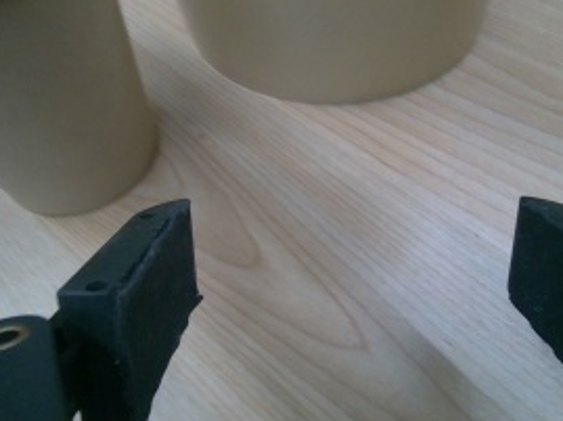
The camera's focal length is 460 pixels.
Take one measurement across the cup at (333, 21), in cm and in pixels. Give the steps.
Physical size ~ 11.2 cm
Edge pixels: (189, 21), (480, 21)
Size in the image = 480 - 189 = 291 px
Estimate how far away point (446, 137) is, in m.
0.16
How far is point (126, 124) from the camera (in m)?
0.14
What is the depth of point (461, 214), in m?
0.14
